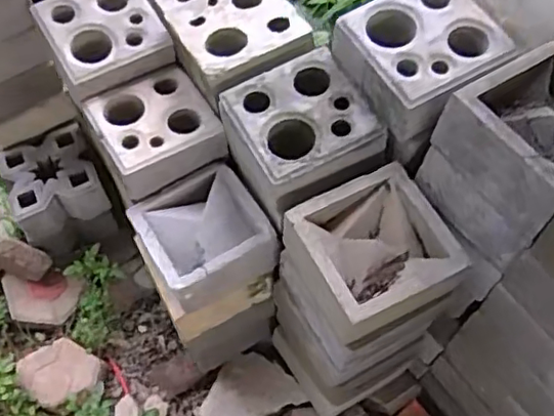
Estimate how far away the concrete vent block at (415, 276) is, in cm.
95.7
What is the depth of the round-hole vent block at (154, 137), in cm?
114.2
